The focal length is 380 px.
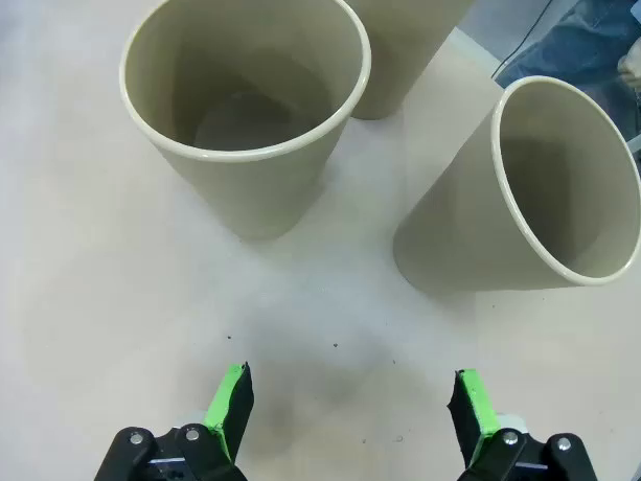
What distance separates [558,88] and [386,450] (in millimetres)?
246

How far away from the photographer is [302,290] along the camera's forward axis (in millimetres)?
254

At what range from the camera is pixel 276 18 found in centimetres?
13.9

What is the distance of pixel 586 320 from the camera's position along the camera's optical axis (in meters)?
0.272

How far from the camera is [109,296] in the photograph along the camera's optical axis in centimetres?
23.9

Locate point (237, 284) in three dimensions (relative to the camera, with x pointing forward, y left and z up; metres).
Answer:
(0.250, 0.056, -0.030)

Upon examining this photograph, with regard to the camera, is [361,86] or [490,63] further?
[490,63]

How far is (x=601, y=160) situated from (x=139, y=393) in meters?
0.312

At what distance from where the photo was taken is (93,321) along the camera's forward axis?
0.234m

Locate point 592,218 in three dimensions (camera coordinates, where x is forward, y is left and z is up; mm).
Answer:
(153, -135, 12)

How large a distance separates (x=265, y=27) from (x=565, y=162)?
0.524 feet

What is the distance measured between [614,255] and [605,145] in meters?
0.053

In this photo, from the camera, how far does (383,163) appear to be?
279 mm

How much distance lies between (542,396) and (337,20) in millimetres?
305

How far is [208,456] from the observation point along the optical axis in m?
0.079

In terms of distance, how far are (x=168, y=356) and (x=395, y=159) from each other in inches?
8.66

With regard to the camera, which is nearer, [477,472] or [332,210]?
[477,472]

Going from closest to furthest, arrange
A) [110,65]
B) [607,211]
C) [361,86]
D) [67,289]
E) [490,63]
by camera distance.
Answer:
[361,86] < [607,211] < [67,289] < [110,65] < [490,63]

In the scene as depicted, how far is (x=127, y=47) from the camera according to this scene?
108mm

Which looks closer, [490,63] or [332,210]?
[332,210]

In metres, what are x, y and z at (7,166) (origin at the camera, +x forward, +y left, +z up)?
(0.249, 0.281, 0.069)

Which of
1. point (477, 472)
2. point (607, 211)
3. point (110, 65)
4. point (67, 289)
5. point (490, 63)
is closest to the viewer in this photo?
point (477, 472)

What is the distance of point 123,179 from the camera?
25.7cm
